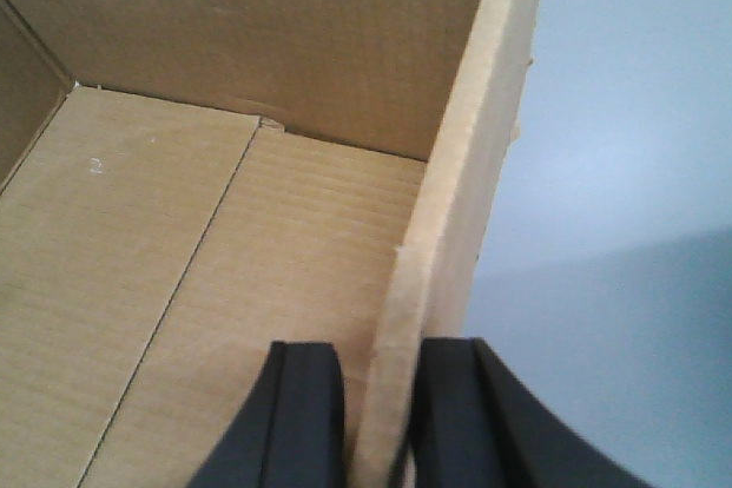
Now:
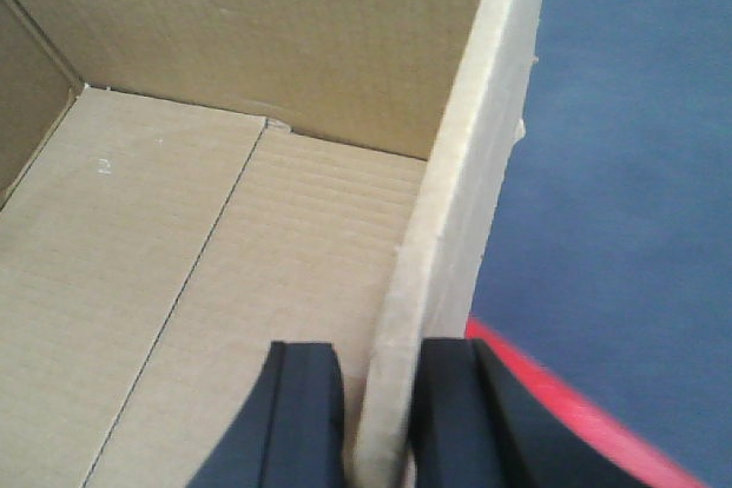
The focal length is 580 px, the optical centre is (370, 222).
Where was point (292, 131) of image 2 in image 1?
[286, 130]
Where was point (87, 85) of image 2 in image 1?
[78, 83]
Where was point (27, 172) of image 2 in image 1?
[17, 172]
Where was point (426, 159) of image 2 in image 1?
[423, 160]
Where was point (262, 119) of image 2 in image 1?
[256, 118]
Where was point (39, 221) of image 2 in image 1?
[29, 222]
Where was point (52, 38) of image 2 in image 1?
[41, 35]
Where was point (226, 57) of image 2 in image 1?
[221, 55]
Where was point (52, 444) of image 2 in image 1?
[46, 450]
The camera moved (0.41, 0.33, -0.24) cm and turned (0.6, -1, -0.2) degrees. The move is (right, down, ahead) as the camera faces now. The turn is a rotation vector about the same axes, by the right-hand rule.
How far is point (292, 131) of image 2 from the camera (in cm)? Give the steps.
Same point in image 1: (286, 130)
Lens distortion: small
Corrected for the turn = (286, 130) rotated by (-0.6, 1, 0.2) degrees = (297, 136)
Parallax in x = 297 - 292 = 5 px, too small to triangulate
Estimated depth ~ 36.3 cm
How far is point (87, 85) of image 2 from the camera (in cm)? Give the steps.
Same point in image 1: (78, 83)
Lens distortion: small
Corrected for the turn = (78, 83) rotated by (-0.6, 1, 0.2) degrees = (92, 90)
Parallax in x = 92 - 87 = 5 px, too small to triangulate
Estimated depth ~ 40.4 cm
